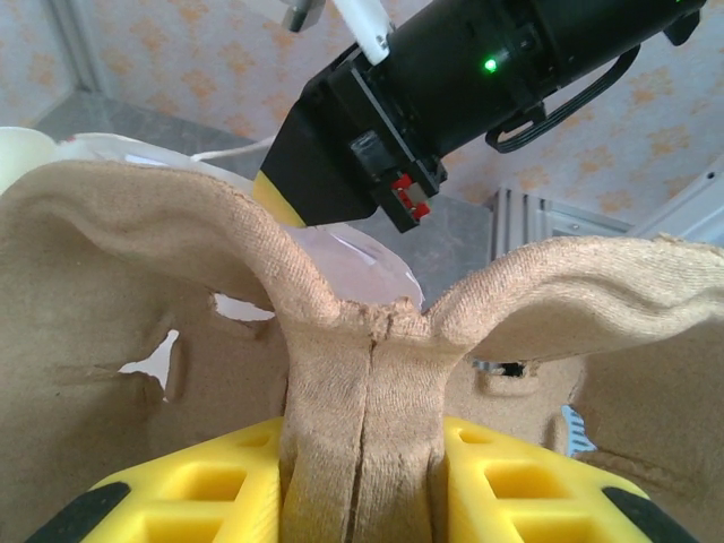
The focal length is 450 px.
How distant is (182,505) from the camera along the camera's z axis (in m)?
0.059

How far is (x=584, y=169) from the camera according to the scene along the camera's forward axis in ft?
2.254

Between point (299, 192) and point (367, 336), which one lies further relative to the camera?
point (299, 192)

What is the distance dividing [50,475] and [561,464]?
0.396 ft

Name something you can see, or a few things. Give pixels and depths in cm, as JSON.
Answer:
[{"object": "pulp cup carrier", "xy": [368, 362], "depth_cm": 7.2}]

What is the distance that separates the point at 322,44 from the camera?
0.631 m

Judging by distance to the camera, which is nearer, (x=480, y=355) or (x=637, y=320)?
(x=637, y=320)

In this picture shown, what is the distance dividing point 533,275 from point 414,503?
40 mm

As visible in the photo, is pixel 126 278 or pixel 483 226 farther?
pixel 483 226

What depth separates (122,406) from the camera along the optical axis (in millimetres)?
121

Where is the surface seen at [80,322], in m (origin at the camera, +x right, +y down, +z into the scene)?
(-0.070, 0.013, 0.113)

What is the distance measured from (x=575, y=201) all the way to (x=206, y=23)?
0.641 meters

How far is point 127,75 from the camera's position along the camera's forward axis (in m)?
0.748

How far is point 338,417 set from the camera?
70 millimetres

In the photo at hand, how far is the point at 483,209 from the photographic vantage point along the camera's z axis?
2.350ft

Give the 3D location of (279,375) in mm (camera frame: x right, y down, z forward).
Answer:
(-19, 25, 109)

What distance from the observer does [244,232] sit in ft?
0.234

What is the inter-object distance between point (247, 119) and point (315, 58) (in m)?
0.177
